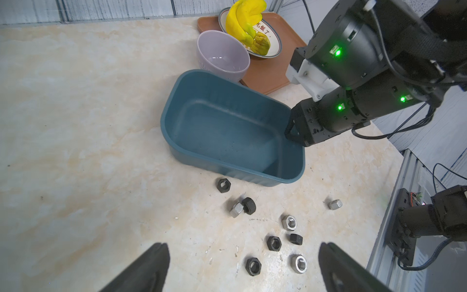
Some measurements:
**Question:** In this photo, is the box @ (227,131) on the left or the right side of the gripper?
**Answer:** Left

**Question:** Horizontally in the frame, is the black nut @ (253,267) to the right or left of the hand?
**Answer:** Right

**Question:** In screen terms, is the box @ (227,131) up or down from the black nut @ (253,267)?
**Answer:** Up

